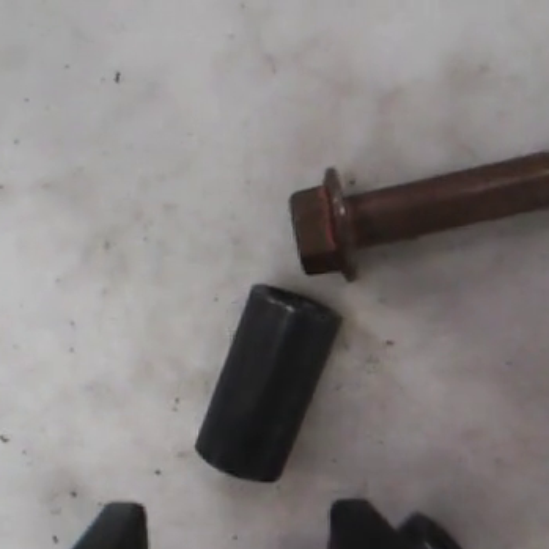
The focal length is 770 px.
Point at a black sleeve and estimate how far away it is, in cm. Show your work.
Pixel: (271, 381)
Edge pixels: (234, 476), (300, 294)
Span in the image = sqrt((300 - 234)^2 + (476 - 294)^2) = 194 px
Real span ≈ 3.5 cm
Depth = focal length * real span / span in the image = 770 * 3.5 / 194 = 13.9 cm
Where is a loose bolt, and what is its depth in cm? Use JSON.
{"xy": [507, 191], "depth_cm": 13.0}
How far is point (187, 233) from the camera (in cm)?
15.0
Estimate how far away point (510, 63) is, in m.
0.14
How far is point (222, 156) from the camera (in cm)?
14.7
